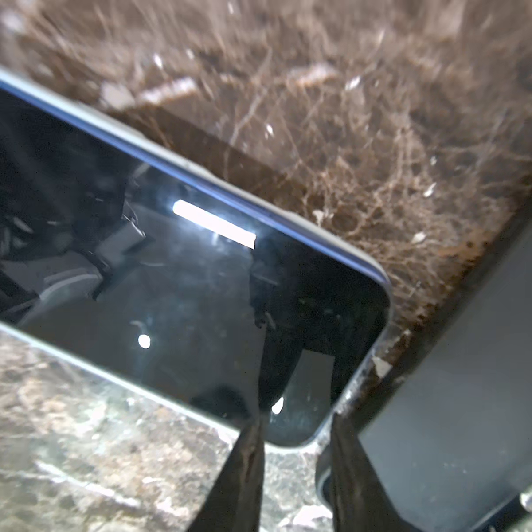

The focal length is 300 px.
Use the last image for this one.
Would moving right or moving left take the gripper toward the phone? left
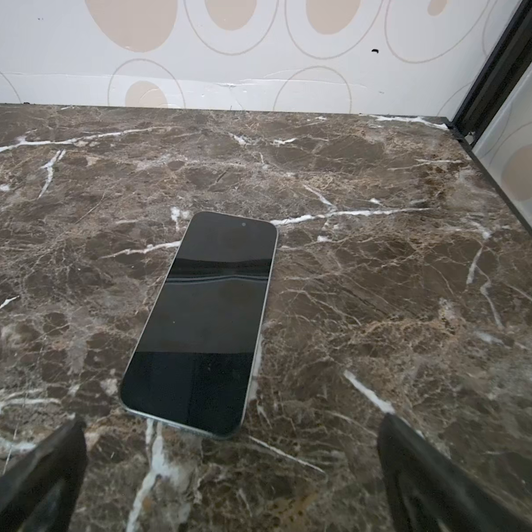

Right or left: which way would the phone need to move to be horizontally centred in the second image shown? right
